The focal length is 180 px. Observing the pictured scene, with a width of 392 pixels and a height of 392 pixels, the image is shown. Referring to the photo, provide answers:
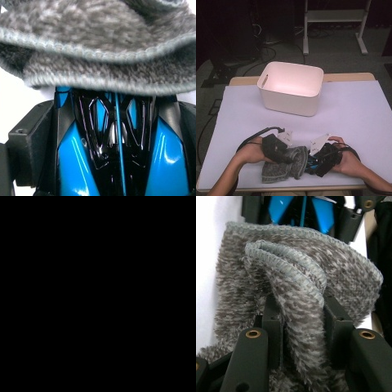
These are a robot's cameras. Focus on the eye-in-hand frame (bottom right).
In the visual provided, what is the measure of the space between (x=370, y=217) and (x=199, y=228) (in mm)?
279

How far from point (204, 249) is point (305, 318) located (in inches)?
4.75

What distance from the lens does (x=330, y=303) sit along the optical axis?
0.288 ft

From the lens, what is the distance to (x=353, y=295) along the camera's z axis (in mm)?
101

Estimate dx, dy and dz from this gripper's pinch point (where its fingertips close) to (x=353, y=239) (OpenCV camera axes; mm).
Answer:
(44, -51, 31)

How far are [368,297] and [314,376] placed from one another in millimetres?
55

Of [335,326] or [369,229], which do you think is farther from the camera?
[369,229]

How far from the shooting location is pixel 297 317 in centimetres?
7.9

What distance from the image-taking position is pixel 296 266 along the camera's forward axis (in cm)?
8.2

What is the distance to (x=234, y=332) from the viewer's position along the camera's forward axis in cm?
11.4

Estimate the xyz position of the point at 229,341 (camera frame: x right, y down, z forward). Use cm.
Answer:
(-4.1, 3.0, 11.0)

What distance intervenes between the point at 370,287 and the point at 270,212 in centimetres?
9.5

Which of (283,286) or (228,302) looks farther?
(228,302)

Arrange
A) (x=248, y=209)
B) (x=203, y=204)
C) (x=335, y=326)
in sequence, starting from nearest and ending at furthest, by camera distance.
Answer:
(x=335, y=326) < (x=248, y=209) < (x=203, y=204)

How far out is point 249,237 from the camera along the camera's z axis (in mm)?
94

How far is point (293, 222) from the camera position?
150 mm

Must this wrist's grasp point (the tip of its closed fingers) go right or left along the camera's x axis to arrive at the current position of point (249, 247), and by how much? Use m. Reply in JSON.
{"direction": "left", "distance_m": 0.025}

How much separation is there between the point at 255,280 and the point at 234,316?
3.3cm

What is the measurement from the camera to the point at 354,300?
0.103 m

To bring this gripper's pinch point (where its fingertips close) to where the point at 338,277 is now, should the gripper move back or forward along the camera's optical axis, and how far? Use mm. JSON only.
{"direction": "back", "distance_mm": 18}

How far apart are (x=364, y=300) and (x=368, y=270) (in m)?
0.018

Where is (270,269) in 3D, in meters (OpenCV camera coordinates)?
(-0.011, -0.011, 0.081)

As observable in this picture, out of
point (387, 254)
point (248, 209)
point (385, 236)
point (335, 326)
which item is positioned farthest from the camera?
point (385, 236)

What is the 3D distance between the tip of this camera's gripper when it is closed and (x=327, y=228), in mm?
72

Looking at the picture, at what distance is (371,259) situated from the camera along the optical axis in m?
0.272

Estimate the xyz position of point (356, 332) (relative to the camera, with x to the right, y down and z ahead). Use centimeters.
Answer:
(2.5, 1.6, 7.3)

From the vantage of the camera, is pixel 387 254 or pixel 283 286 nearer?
pixel 283 286
